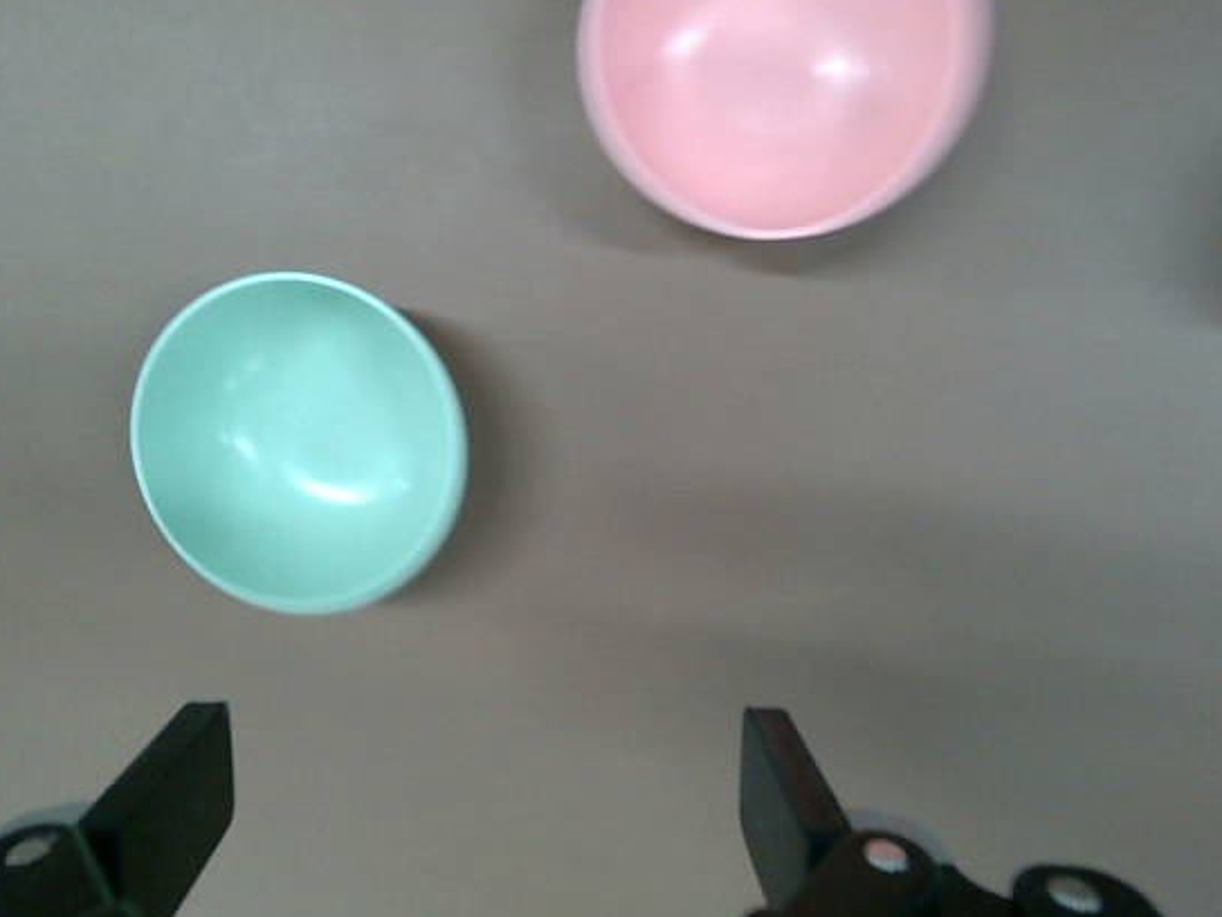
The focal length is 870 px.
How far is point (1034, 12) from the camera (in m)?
0.342
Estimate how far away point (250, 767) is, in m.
0.422
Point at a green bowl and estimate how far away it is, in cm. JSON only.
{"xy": [299, 428], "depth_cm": 39.4}
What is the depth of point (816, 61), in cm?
34.2
